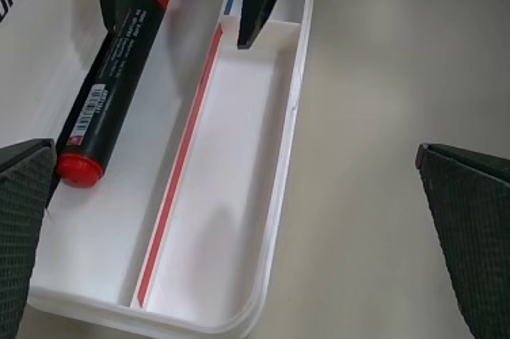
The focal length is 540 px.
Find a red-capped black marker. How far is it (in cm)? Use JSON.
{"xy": [87, 151], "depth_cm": 19.3}
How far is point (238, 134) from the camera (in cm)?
20.6
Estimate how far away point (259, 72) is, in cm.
22.3
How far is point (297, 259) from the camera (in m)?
0.176
